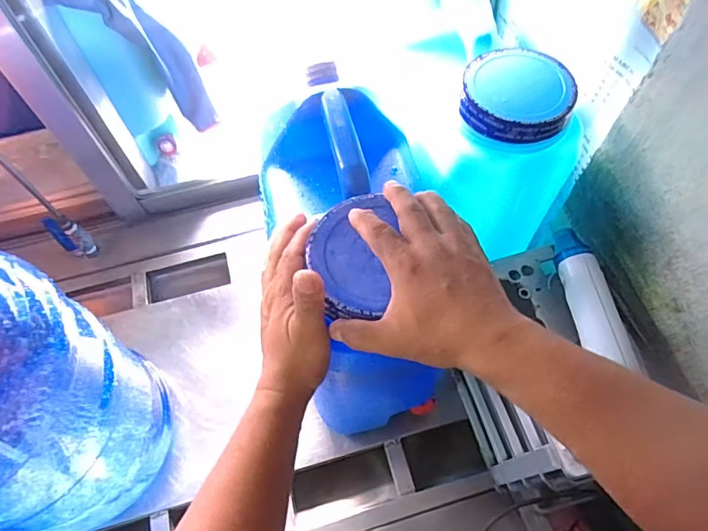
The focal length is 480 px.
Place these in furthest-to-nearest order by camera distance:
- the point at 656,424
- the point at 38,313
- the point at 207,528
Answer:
the point at 38,313 → the point at 207,528 → the point at 656,424

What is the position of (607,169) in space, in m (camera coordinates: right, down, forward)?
(0.280, -0.106, 0.536)

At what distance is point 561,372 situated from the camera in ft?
0.988

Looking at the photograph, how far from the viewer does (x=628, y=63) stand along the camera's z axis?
52.1 cm

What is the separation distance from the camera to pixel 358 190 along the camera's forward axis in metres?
0.449

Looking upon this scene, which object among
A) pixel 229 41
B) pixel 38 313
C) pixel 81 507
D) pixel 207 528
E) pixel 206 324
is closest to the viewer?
pixel 207 528

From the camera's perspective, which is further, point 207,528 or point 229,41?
point 229,41

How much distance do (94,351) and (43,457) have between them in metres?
0.139

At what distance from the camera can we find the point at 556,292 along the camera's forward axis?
55.9cm

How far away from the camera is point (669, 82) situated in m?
0.426

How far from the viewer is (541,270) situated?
585 mm

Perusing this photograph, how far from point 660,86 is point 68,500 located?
0.791 meters

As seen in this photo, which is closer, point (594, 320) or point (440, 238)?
point (440, 238)

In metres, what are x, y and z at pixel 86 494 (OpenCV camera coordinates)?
(-0.337, 0.288, 0.610)

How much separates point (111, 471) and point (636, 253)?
0.690 meters

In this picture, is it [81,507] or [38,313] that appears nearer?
[38,313]

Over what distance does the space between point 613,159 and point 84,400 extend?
0.678m

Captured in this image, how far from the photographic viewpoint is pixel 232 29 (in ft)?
3.217

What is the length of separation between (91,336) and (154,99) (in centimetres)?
55.0

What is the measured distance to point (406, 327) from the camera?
33.8 centimetres

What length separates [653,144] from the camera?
18.24 inches

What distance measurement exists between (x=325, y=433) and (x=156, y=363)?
0.304 m

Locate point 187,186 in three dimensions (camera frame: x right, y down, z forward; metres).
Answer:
(-0.331, -0.157, 0.961)
